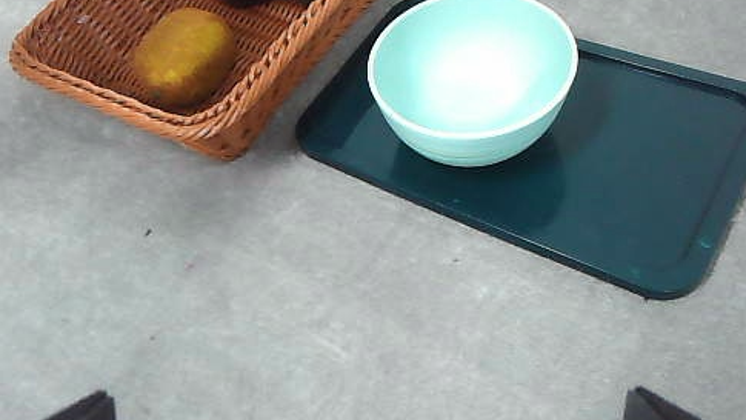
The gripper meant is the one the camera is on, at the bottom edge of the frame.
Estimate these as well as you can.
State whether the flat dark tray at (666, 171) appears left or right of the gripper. Right.
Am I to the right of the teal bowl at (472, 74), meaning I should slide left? No.
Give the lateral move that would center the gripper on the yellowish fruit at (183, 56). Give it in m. Left 0.120 meters.
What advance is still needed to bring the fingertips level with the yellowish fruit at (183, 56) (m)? 0.360 meters.
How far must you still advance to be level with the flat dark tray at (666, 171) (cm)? 28.8 centimeters.
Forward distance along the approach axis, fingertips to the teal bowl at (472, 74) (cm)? 35.7 centimeters.
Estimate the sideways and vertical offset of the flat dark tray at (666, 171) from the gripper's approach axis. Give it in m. Right 0.172 meters, then down 0.034 meters.
